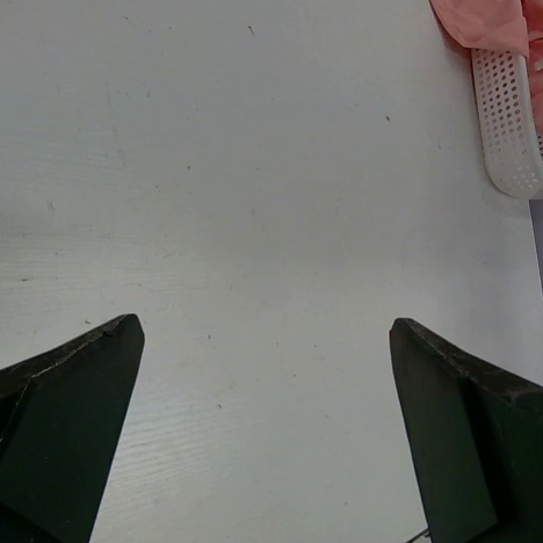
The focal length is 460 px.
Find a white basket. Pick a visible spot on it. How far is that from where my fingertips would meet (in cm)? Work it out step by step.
Where the fingertips would meet: at (263, 327), depth ≈ 14.9 cm
White basket: at (533, 166), depth ≈ 63.5 cm
Ahead = object depth - fingertip depth = 63.5 - 14.9 = 48.6 cm
Right of the fingertips ≈ 36.1 cm
Down from the fingertips ≈ -17.1 cm
Distance = √(ahead² + right² + down²) = √(48.6² + 36.1² + (-17.1)²) = 62.9 cm
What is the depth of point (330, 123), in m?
0.485
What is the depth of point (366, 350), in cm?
47.8
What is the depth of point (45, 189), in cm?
29.9
